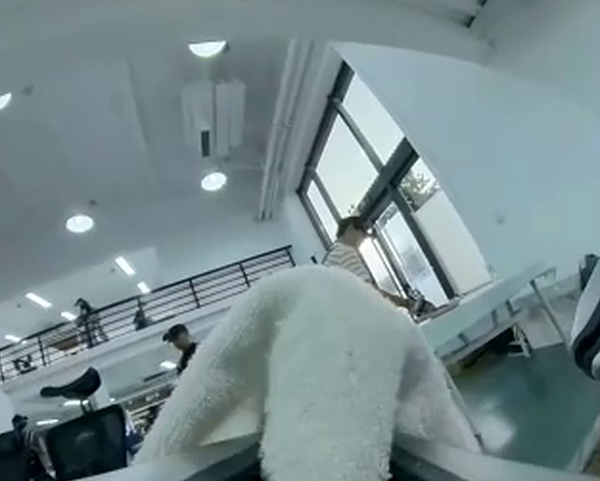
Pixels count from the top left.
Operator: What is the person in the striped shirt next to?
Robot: Tall windows
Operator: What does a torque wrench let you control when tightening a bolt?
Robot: How much torque is applied
Operator: Estimate depth: the point at (324, 437). (Unit: millimetres) Reply in plain English.
Robot: Seen from the camera, the point at (324, 437) lies at a depth of 70 mm.
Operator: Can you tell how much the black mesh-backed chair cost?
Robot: No, I can't tell the chair's price from a photo.
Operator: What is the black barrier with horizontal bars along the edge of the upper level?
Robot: Railing
Operator: Need depth of the cloth near (330, 439) from the camera. (Unit: millimetres) Reply in plain English.
Robot: The photo places the cloth near (330, 439) at a depth of 70 mm.
